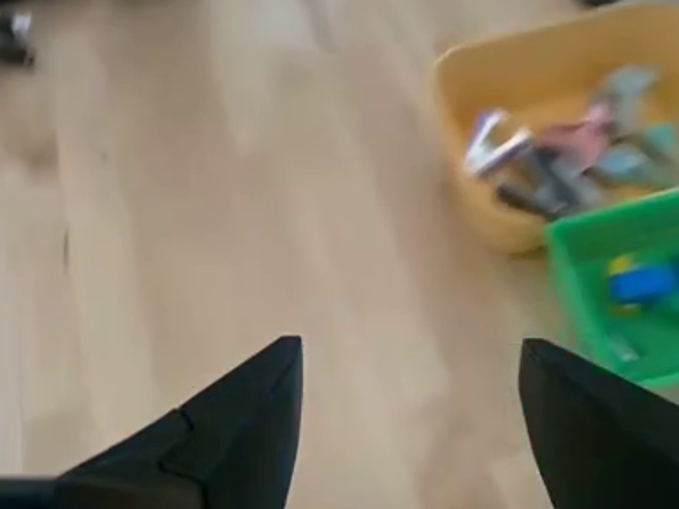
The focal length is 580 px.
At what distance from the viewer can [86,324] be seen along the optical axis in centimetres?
42.1

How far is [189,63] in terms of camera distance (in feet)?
1.72

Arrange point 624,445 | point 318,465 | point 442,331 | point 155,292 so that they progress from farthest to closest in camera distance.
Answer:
point 155,292, point 442,331, point 318,465, point 624,445

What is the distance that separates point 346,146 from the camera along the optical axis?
470 mm

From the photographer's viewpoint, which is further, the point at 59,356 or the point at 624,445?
the point at 59,356

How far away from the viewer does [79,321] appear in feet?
1.38

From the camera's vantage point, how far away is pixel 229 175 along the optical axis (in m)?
0.47

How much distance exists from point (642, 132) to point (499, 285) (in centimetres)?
16.1

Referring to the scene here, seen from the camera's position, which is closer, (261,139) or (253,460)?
(253,460)

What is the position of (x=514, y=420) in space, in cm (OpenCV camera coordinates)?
(11.3, 10.7, 36.6)

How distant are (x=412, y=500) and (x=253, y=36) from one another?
0.41m

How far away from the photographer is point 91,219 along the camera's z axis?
1.506 feet

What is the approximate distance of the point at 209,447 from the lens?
65 mm

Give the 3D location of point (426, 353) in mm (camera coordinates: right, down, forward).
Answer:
(60, 67, 391)

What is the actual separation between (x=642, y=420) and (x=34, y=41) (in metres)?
0.62

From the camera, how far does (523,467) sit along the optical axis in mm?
354

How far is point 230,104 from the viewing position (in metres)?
0.50

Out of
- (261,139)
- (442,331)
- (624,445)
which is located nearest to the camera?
(624,445)

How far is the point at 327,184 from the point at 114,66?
0.23m

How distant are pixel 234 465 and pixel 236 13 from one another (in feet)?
1.80

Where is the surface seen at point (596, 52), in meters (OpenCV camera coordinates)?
(0.192, -0.151, 0.425)

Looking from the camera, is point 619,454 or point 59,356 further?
point 59,356

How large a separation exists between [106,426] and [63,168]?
22.0 cm
